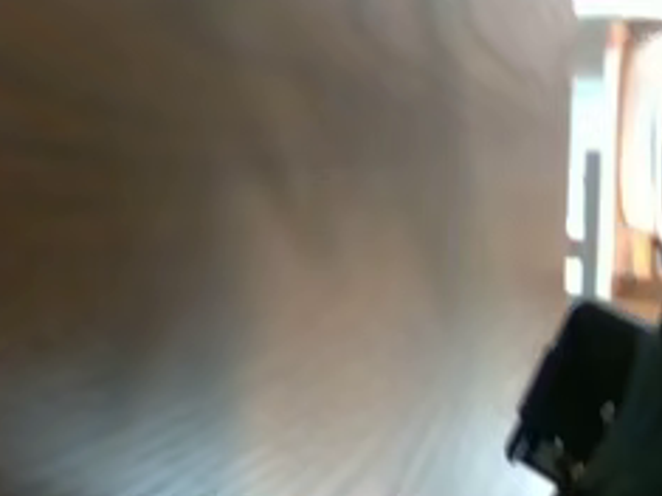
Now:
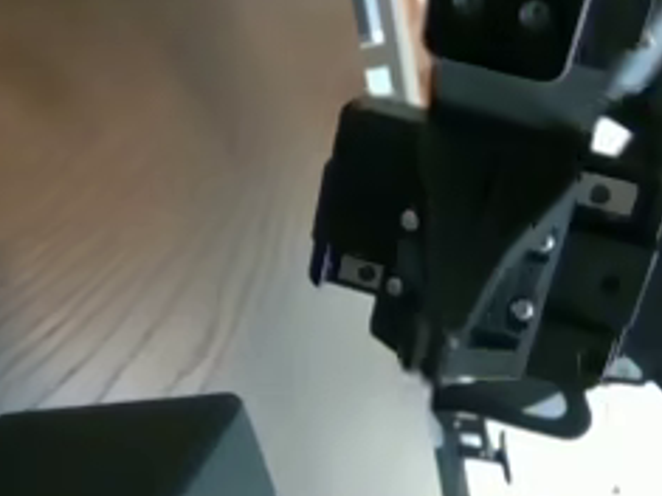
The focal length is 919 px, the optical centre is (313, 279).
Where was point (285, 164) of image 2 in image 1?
[485, 349]
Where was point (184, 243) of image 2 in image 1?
[389, 410]
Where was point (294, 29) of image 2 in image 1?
[517, 221]
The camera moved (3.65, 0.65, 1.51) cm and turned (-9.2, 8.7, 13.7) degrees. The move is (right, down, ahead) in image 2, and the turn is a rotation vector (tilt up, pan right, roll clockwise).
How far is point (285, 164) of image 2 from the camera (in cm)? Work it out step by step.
Same point in image 1: (485, 349)
Lens distortion: small
Corrected for the turn = (485, 349) rotated by (9.2, -8.7, -13.7) degrees = (339, 177)
Parallax in x = 339 − 285 = 54 px
Pixels from centre = 339 − 313 = 26 px
Depth = (focal length × move right − pixels from centre × move ahead) ÷ parallax = (919 × 3.65 − 26 × 1.51) ÷ 54 = (3354.35 − 39.26) ÷ 54 = 3315.09 ÷ 54 = 61.4 cm
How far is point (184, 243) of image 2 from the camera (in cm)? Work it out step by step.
Same point in image 1: (389, 410)
Lens distortion: small
Corrected for the turn = (389, 410) rotated by (9.2, -8.7, -13.7) degrees = (261, 258)
Parallax in x = 261 − 184 = 77 px
Pixels from centre = 261 − 313 = -52 px
Depth = (focal length × move right − pixels from centre × move ahead) ÷ parallax = (919 × 3.65 − (-52) × 1.51) ÷ 77 = (3354.35 − (-78.52)) ÷ 77 = 3432.87 ÷ 77 = 44.6 cm
